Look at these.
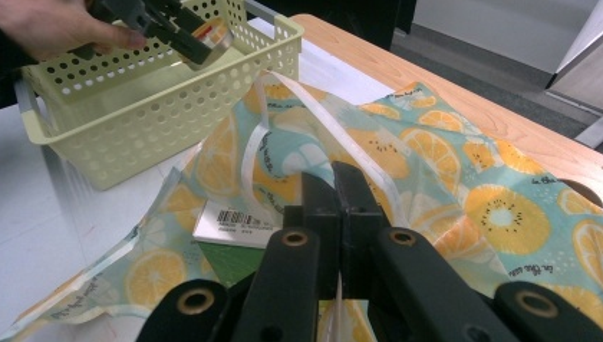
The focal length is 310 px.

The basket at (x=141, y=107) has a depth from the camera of 11.6 inches.
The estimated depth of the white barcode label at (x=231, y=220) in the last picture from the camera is 7.0 inches.
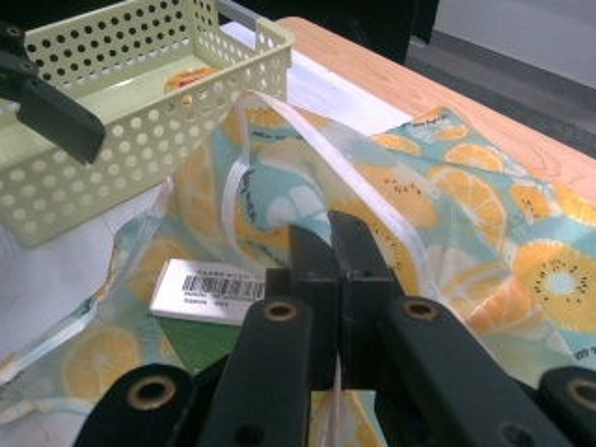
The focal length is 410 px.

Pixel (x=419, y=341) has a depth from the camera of 2.6 inches.
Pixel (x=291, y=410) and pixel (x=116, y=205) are 13.2 inches apart.
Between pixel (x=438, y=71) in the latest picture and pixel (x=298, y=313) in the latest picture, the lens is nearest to pixel (x=298, y=313) in the latest picture.
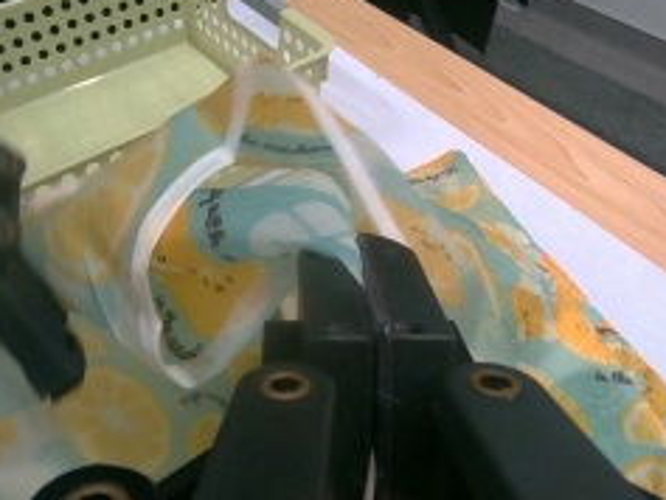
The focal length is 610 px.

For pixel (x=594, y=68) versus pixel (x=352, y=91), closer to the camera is pixel (x=352, y=91).
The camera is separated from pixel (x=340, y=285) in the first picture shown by 3.3 inches.
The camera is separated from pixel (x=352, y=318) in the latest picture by 3.4 inches.
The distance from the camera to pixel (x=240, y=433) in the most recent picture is 2.4 inches.
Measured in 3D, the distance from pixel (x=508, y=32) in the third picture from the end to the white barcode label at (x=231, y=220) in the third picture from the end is 64.7 inches.
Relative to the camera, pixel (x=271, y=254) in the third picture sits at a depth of 5.2 inches.
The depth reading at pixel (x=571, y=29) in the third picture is 68.1 inches.
